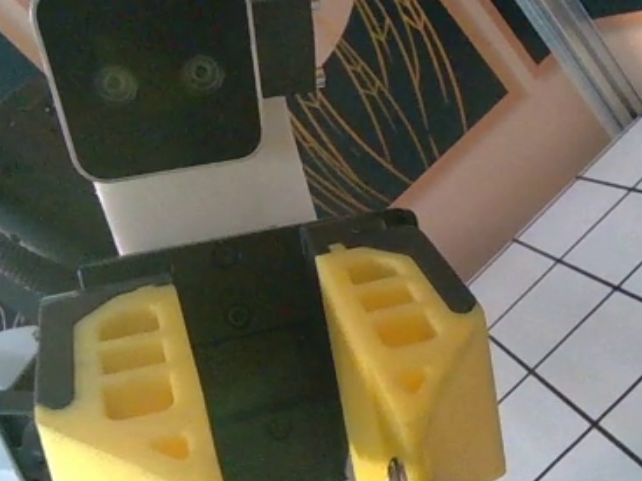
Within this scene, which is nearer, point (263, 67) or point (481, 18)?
point (263, 67)

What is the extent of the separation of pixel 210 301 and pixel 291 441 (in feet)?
0.133

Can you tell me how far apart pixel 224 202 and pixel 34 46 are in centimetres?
60.6

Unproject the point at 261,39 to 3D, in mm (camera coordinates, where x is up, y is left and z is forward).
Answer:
(45, 13, 161)

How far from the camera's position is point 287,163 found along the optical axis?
0.176 m

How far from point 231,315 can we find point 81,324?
41 millimetres

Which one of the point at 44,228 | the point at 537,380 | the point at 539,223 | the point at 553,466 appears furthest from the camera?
the point at 539,223

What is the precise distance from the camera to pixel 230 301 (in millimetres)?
168

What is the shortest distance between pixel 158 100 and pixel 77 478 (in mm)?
87

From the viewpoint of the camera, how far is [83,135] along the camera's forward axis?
6.31 inches

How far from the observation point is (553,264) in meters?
0.656

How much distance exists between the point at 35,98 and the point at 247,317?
119 millimetres

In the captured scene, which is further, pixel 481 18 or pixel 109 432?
pixel 481 18

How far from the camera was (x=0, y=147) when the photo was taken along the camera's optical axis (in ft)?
0.747

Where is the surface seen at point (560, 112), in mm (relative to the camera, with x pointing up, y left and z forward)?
(149, -280, 795)

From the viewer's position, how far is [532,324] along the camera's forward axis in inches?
24.02

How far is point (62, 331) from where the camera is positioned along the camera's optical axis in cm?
13.4

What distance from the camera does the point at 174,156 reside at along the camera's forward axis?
16.8 centimetres

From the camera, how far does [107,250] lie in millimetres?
230

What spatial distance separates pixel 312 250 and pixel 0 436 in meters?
0.176

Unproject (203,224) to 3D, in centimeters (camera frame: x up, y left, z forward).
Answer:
(0.4, 2.9, 17.8)

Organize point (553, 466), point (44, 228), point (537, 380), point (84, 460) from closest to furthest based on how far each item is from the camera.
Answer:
point (84, 460)
point (44, 228)
point (553, 466)
point (537, 380)

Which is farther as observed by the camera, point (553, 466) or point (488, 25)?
point (488, 25)
